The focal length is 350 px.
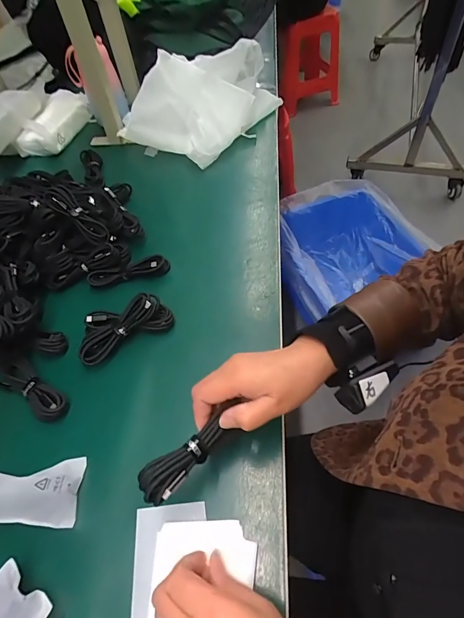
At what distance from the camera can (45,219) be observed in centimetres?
51.8

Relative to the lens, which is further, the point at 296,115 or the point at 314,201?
the point at 296,115

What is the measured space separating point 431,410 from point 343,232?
4.411 feet

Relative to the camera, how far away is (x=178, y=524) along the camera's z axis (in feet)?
1.08

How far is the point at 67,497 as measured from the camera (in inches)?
13.52

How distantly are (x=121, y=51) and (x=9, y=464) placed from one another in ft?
2.62

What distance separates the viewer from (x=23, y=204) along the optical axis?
51.3 cm

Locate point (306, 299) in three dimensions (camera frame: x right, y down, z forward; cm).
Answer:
(24.2, -3.2, 113.6)

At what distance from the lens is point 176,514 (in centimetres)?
33.5

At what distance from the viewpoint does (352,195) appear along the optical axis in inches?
52.94

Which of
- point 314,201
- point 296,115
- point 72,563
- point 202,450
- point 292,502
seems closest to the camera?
point 202,450

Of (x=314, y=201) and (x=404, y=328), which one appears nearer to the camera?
(x=404, y=328)

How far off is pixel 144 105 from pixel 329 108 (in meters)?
2.03

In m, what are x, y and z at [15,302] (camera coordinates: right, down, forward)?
(-0.264, -0.009, 0.431)

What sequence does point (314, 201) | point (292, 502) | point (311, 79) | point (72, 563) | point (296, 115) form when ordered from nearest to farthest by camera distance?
point (72, 563)
point (292, 502)
point (314, 201)
point (311, 79)
point (296, 115)

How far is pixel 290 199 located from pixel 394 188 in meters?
0.61

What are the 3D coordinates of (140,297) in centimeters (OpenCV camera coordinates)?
(-11.4, -1.4, 43.8)

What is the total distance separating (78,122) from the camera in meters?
0.75

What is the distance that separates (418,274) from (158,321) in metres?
0.30

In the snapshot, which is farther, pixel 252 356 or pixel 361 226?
pixel 361 226

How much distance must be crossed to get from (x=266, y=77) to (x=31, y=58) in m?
0.67

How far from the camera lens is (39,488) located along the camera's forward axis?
340 mm

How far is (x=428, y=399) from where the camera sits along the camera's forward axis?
229 mm
